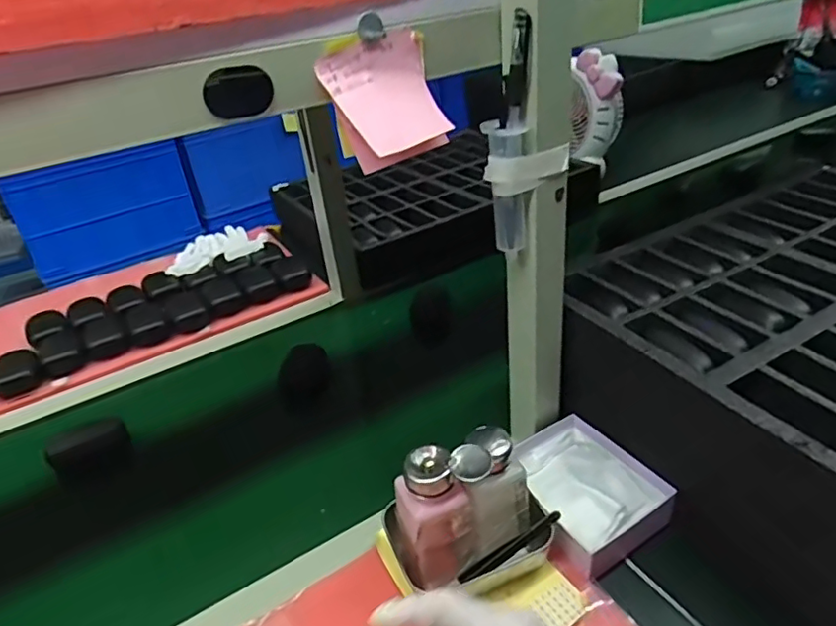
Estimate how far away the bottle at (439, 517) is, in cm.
47.9
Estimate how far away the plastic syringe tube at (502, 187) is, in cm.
48.4
